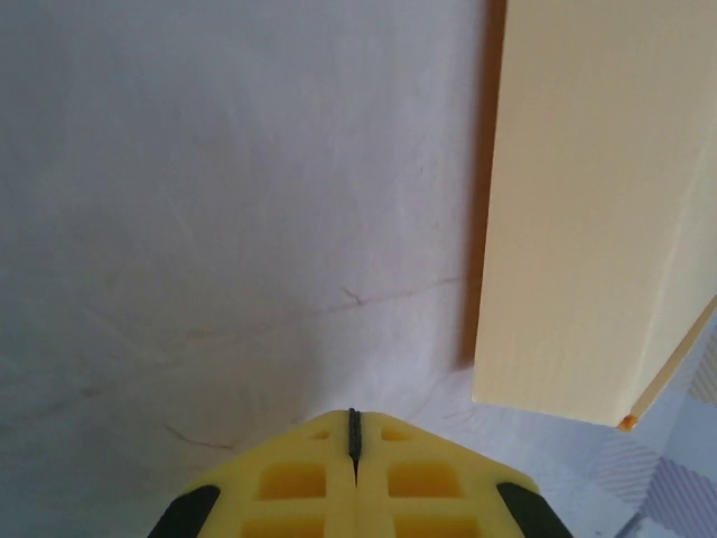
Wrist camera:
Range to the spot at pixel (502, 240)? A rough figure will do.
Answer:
11 centimeters.
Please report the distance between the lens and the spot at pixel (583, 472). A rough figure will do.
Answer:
29 centimeters.
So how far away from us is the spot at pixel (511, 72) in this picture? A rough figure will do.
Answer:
10 centimeters.
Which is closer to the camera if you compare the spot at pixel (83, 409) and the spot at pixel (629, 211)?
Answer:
The spot at pixel (83, 409).
